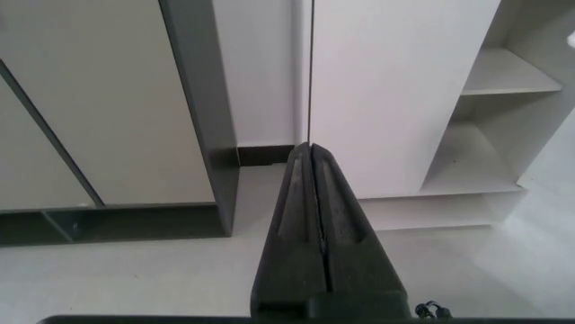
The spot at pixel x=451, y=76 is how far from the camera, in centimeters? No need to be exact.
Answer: It's roughly 48 cm from the lens.
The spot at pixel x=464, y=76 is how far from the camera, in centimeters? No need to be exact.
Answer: It's roughly 48 cm from the lens.
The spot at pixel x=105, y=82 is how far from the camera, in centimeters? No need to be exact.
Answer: It's roughly 46 cm from the lens.
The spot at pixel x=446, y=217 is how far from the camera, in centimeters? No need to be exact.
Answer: It's roughly 75 cm from the lens.
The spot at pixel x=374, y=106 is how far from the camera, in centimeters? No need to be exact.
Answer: It's roughly 51 cm from the lens.
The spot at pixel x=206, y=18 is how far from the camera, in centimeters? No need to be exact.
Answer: It's roughly 60 cm from the lens.
